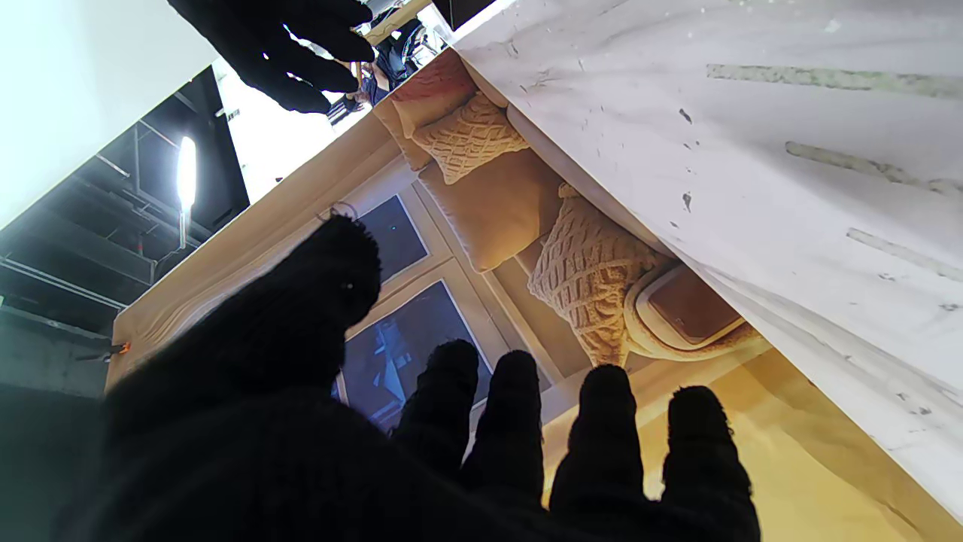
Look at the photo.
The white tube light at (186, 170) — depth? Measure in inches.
Roughly 127.5 inches.
